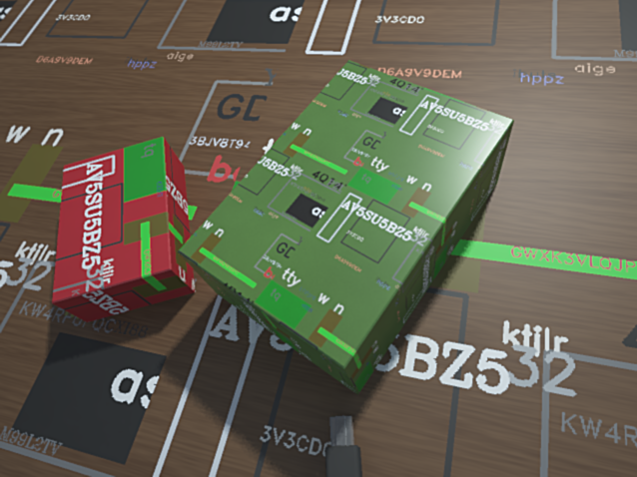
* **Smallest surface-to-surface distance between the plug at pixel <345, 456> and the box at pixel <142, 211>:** 125 mm
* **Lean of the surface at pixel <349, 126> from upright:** 90 deg
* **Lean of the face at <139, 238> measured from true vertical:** 90 deg
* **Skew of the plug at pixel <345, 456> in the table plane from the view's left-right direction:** 88 deg
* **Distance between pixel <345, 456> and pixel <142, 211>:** 198 mm
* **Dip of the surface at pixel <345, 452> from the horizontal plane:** 0 deg
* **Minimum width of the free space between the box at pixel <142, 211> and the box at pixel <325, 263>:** 16 mm
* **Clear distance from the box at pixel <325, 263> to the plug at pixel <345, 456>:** 13 mm
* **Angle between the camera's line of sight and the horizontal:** 59 deg
